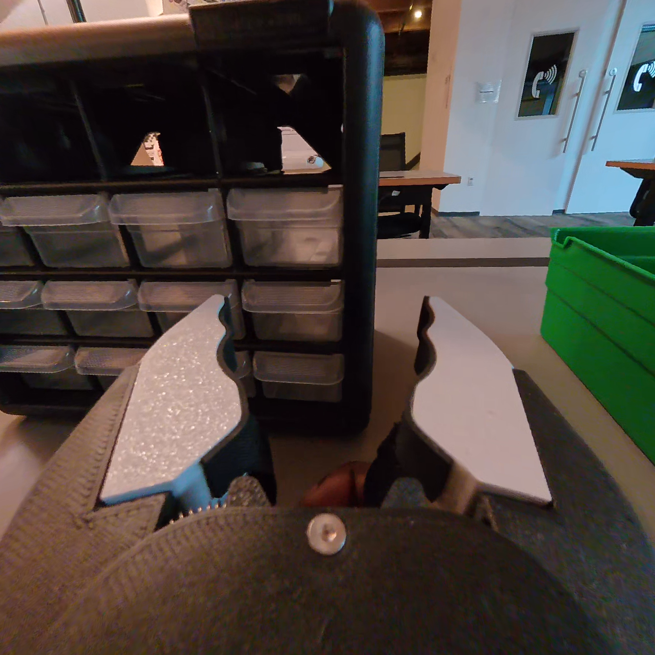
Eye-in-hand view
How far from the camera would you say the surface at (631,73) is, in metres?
Seen from the camera, the surface at (631,73) lies at a depth of 3.497 m.
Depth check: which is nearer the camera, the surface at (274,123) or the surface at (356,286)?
For the surface at (274,123) versus the surface at (356,286), closer to the camera is the surface at (356,286).
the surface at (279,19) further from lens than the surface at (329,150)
Nope
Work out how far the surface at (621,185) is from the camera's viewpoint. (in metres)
From where the picture was taken, the surface at (621,185) is about 4.037 m away.
